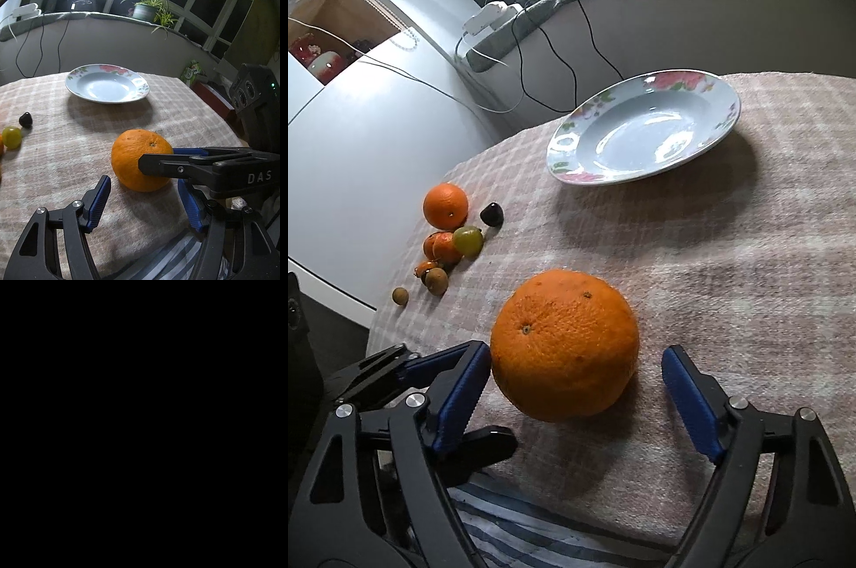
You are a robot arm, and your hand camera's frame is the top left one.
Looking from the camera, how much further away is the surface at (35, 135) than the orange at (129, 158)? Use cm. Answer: 3.3 cm
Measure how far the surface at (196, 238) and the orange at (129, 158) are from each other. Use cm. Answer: 15.6 cm
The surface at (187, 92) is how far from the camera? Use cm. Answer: 42.3 cm
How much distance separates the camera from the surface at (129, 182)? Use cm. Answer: 12.5 cm
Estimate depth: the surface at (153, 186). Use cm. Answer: 12.7 cm
